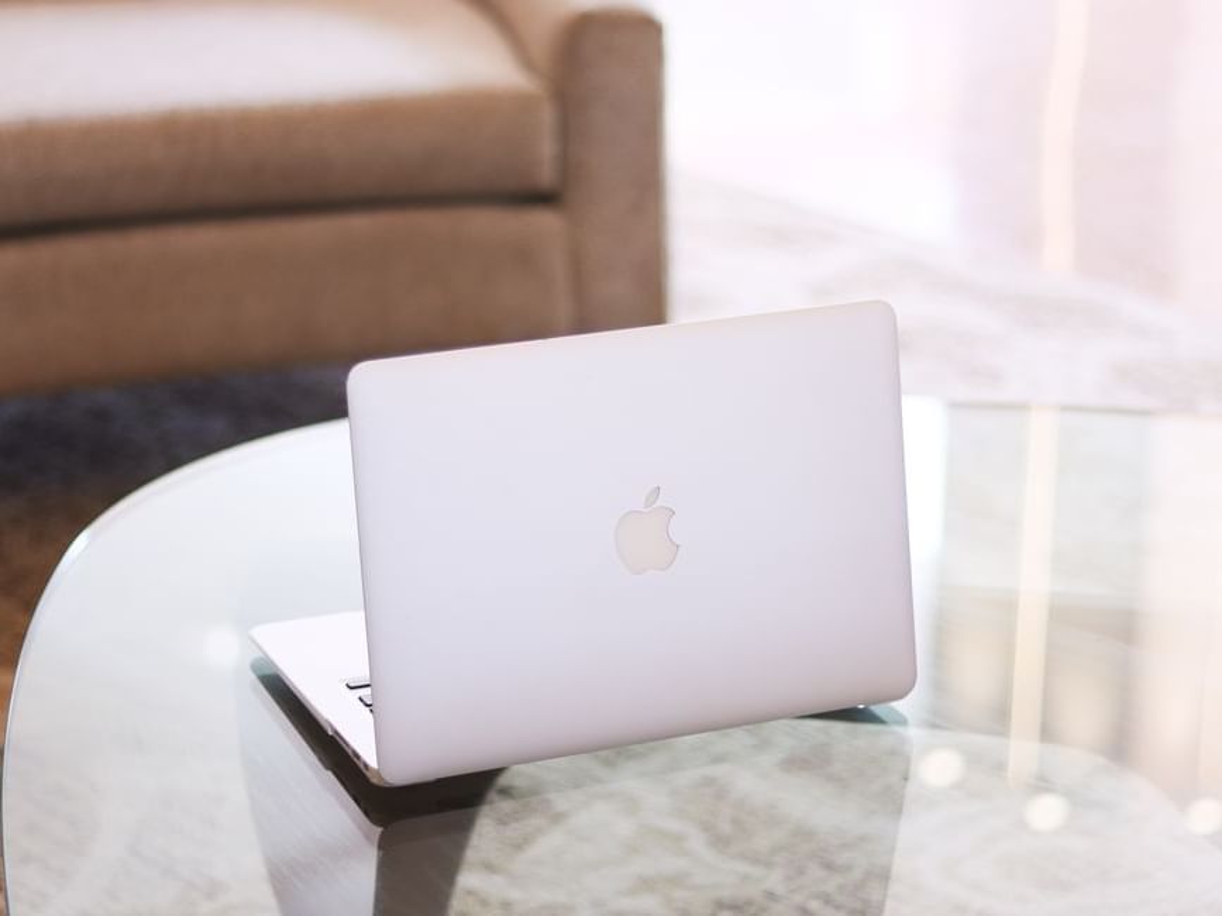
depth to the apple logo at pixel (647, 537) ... 143 cm.
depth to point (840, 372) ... 147 cm.
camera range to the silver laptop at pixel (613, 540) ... 142 cm.
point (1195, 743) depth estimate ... 150 cm.
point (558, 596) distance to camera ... 142 cm.
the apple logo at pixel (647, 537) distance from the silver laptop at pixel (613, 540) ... 2 cm.
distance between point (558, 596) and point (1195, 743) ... 37 cm.
